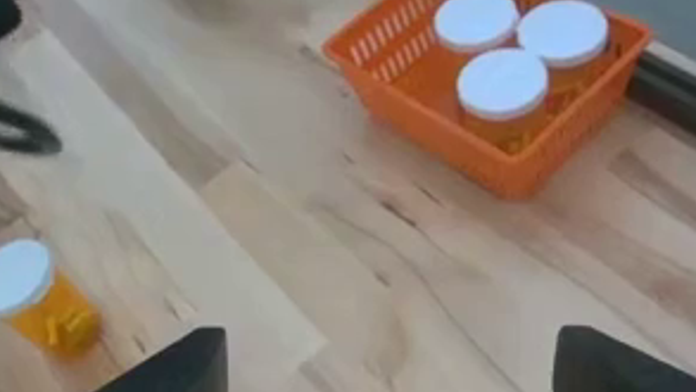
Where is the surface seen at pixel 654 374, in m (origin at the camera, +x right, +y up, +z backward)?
(0.035, -0.020, -0.088)

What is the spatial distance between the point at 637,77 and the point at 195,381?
1.352 feet

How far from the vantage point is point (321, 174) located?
478 millimetres

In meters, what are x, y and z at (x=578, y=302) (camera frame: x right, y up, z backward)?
(0.114, -0.053, -0.387)

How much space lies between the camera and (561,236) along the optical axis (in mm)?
412

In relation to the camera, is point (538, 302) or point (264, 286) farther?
point (264, 286)

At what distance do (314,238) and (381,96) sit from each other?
9.1cm

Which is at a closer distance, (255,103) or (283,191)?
(283,191)

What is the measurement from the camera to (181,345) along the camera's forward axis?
97mm

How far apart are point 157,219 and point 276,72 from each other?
0.448 ft

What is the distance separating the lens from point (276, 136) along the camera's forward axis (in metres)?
0.508

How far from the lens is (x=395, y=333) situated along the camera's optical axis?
40.0 centimetres

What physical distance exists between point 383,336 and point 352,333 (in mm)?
17

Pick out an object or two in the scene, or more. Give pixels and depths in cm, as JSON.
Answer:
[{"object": "bright orange plastic basket", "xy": [393, 60], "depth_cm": 49.6}]

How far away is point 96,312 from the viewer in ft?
1.472

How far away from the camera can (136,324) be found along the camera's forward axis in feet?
1.451

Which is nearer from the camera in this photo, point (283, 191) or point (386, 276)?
point (386, 276)

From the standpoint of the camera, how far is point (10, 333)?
0.460 meters
